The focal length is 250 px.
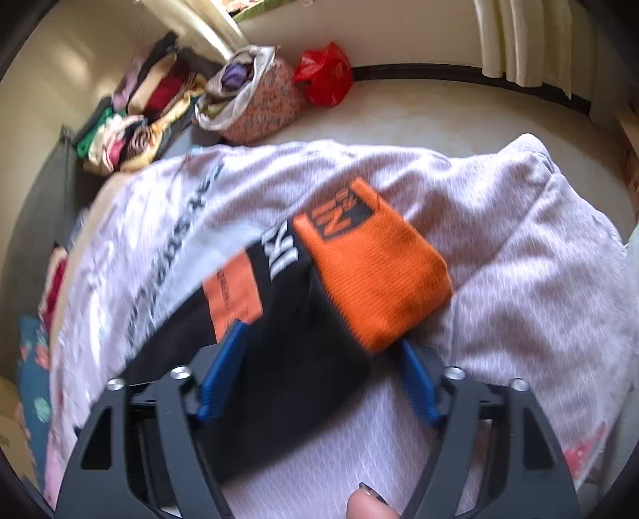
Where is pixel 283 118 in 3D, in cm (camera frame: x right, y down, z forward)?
(-17.3, -72.9, 108.7)

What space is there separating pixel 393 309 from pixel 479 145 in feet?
3.017

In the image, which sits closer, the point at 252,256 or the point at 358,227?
the point at 358,227

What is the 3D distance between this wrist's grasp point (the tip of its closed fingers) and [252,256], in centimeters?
5.6

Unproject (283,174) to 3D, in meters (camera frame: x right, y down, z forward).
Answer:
(-0.023, -0.060, 0.161)

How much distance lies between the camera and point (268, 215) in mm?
155

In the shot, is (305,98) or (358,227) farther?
(305,98)

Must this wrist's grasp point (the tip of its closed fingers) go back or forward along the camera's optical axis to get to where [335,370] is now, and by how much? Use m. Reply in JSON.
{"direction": "back", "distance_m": 0.033}

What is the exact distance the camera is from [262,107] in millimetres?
995

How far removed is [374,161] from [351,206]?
37 mm

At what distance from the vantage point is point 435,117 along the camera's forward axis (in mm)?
799

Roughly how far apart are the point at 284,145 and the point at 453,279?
0.155m

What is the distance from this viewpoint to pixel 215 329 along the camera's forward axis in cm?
13.3

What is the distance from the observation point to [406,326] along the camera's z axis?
3.53 inches

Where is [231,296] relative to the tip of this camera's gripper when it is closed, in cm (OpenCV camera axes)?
(-5.1, -1.7, 0.5)

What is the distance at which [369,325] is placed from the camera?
8.9 cm

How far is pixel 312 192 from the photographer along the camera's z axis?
5.61 inches

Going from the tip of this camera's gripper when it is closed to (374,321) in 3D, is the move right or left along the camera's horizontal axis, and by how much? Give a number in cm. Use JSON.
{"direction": "right", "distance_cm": 2.0}

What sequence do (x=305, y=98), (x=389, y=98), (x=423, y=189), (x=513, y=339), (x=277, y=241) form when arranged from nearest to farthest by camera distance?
1. (x=513, y=339)
2. (x=423, y=189)
3. (x=277, y=241)
4. (x=389, y=98)
5. (x=305, y=98)

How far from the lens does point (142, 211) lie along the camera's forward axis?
0.971 ft

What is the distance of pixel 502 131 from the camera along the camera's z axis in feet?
2.138

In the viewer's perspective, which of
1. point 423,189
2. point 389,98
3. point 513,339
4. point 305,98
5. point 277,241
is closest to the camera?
point 513,339

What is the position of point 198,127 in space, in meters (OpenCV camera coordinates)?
(-0.699, -0.797, 1.163)

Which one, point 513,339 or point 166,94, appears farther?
point 166,94

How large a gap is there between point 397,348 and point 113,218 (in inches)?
23.21

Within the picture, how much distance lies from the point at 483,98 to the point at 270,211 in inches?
48.50
